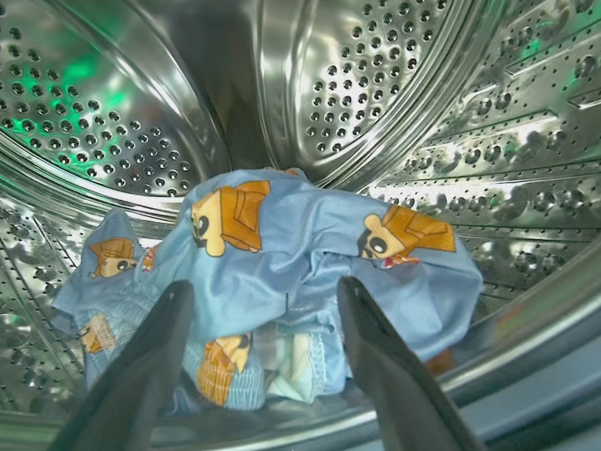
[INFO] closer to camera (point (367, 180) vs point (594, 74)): point (594, 74)
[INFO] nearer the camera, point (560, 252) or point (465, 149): point (560, 252)
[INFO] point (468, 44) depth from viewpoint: 33 cm
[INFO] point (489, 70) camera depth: 32 cm
